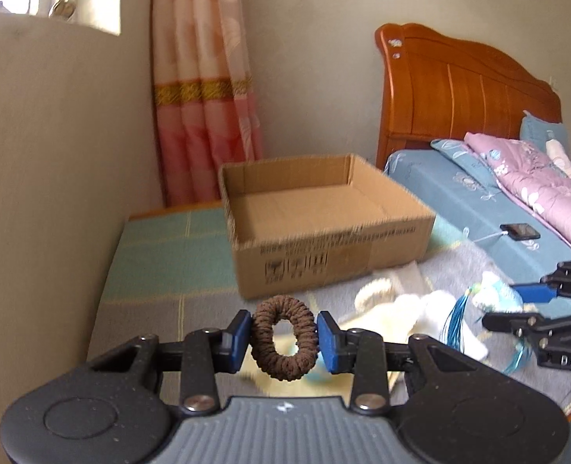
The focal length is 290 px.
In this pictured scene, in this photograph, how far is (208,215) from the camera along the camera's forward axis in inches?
18.60

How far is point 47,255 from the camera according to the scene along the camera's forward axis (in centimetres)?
22.0

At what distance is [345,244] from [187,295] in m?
0.189

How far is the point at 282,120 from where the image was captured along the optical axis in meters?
1.220

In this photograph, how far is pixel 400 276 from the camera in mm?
325

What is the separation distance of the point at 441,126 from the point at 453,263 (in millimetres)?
1097

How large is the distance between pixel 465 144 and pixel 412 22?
2.185ft

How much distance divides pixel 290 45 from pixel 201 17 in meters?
0.529

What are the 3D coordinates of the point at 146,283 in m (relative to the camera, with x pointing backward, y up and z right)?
(-0.337, -0.064, -0.176)

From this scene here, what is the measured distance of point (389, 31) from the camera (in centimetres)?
101.1

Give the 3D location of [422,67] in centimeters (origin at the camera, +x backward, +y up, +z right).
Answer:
(-107.1, 76.0, 62.1)

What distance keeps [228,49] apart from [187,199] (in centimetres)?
47.6

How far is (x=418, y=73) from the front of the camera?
107.6 cm

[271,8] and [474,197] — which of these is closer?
[474,197]

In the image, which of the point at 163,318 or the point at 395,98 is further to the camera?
the point at 395,98

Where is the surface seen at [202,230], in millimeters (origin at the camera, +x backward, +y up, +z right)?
(-436, 3, -127)

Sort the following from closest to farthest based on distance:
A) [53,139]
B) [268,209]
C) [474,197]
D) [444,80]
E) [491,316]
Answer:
[491,316]
[53,139]
[268,209]
[474,197]
[444,80]

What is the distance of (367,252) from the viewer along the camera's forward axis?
325mm

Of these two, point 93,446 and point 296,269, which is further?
point 296,269

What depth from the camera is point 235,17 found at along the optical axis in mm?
695

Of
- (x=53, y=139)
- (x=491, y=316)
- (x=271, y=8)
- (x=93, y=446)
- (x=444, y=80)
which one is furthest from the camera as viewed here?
(x=444, y=80)

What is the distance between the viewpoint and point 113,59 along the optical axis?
1.304 ft

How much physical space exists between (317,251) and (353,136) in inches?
46.41
